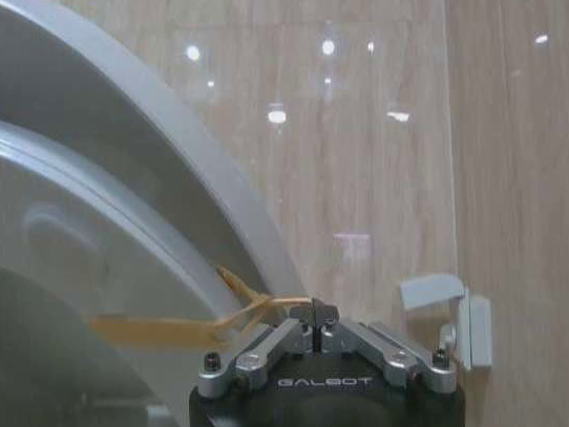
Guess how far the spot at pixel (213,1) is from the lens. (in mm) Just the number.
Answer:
897
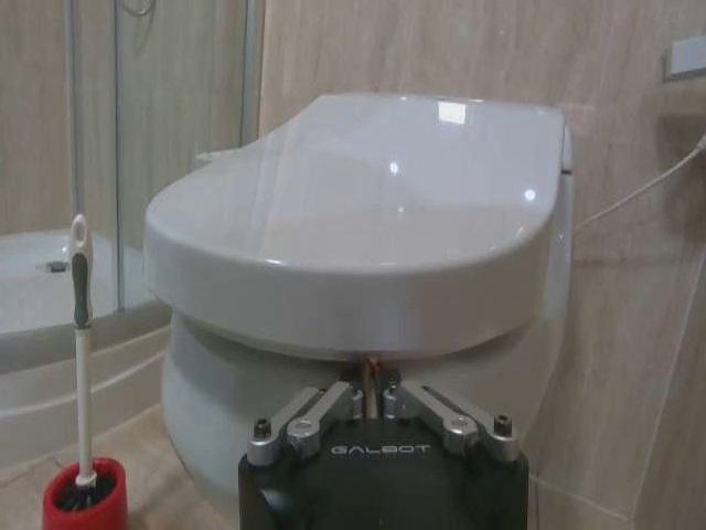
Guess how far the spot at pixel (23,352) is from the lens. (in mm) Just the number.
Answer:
641
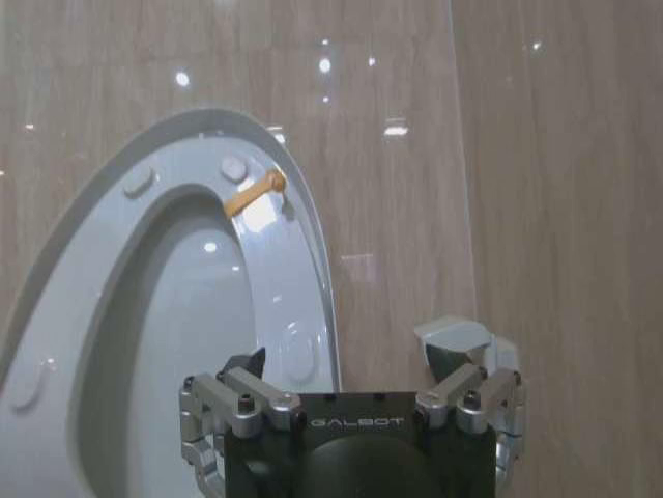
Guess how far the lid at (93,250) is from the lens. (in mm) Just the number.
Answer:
420
